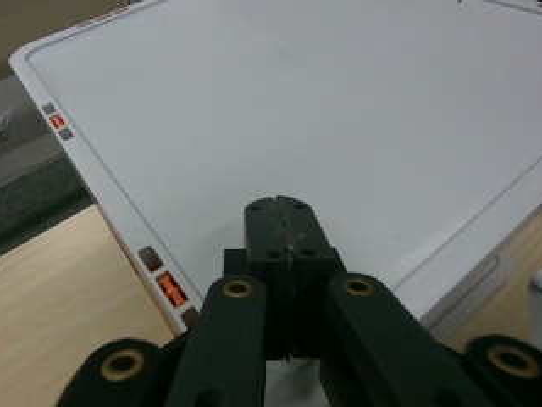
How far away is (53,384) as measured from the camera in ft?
0.815

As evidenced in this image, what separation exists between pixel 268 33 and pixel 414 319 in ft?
0.620

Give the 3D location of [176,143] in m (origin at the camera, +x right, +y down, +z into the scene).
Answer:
(-0.039, -0.025, 0.151)

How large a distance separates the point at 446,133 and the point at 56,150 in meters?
1.593

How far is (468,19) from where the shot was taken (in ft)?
0.665

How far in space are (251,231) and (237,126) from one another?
0.268 ft

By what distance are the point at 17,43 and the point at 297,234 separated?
4.844 feet

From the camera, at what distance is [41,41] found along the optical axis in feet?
0.728

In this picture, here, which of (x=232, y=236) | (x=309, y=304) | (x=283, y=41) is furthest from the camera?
(x=283, y=41)

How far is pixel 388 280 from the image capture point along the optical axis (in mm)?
89

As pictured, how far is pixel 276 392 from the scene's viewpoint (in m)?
0.080

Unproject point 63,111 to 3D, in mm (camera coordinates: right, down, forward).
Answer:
(-99, -44, 168)

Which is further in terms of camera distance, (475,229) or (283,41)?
(283,41)

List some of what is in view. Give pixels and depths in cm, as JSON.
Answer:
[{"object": "lid", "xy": [326, 109], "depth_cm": 16.1}]

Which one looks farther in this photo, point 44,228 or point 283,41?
point 44,228

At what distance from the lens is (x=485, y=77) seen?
0.549 feet

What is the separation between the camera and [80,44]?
0.217 metres

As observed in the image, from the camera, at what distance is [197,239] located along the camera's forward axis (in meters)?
0.117
